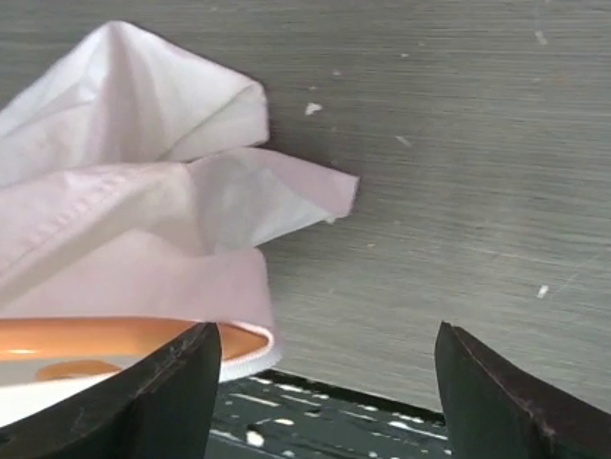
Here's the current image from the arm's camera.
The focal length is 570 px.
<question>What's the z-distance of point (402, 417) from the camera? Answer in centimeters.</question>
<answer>38.8 cm</answer>
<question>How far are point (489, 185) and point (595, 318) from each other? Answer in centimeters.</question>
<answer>10.1 cm</answer>
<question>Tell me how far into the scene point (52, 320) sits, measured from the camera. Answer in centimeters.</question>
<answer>15.6 cm</answer>
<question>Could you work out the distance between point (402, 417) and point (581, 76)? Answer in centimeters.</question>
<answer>24.4 cm</answer>
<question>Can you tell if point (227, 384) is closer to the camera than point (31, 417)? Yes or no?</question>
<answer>no</answer>
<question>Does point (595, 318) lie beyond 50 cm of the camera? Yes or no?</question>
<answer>no</answer>
